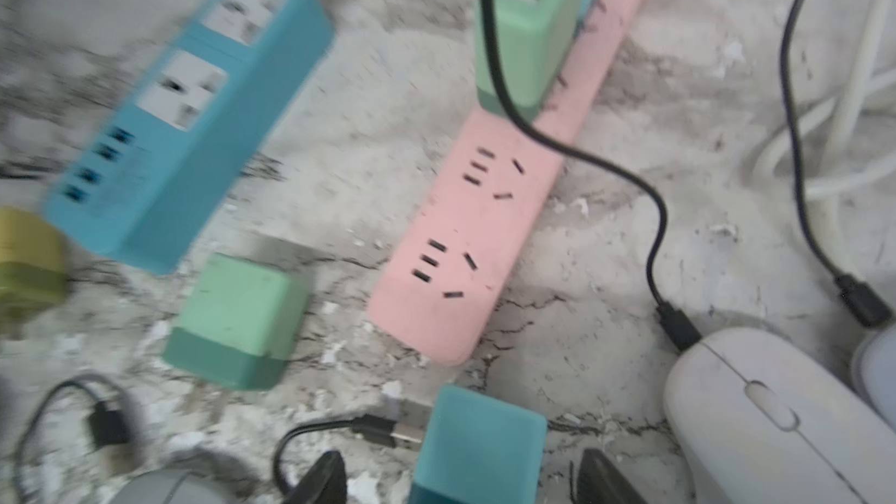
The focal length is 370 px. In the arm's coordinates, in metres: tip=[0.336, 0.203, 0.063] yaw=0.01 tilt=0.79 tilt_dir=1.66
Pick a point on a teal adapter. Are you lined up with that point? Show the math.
Teal adapter: pixel (474, 468)
Where the gripper would land if lowered vertically: (460, 457)
Error right in the image ≈ 0.005 m
Error up in the image ≈ -0.003 m
Image right, in the arm's axes = (cos(yaw), sin(yaw)) = (cos(0.01), sin(0.01)) = (1.000, 0.010)
Image up, in the arm's axes = (-sin(yaw), cos(yaw)) = (-0.010, 1.000)
Move = error right · image right + error up · image up = 0.005 · (1.000, 0.010) + (-0.003) · (-0.010, 1.000) = (0.005, -0.003) m
Goal = tip + move = (0.336, 0.203) + (0.005, -0.003) = (0.341, 0.200) m
Distance to move = √(0.005² + (-0.003)²) = 0.006 m
Lined up (within 0.02 m)? 0.006 < 0.02, so yes
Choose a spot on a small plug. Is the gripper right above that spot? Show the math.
Small plug: pixel (678, 328)
Where the gripper would land if lowered vertically: (460, 457)
Error right in the image ≈ 0.086 m
Error up in the image ≈ 0.042 m
Image right, in the arm's axes = (cos(yaw), sin(yaw)) = (cos(0.01), sin(0.01)) = (1.000, 0.010)
Image up, in the arm's axes = (-sin(yaw), cos(yaw)) = (-0.010, 1.000)
Move = error right · image right + error up · image up = 0.086 · (1.000, 0.010) + 0.042 · (-0.010, 1.000) = (0.086, 0.043) m
Goal = tip + move = (0.336, 0.203) + (0.086, 0.043) = (0.422, 0.246) m
Distance to move = √(0.086² + 0.043²) = 0.096 m
Lined up (within 0.02 m)? 0.096 ≥ 0.02, so no
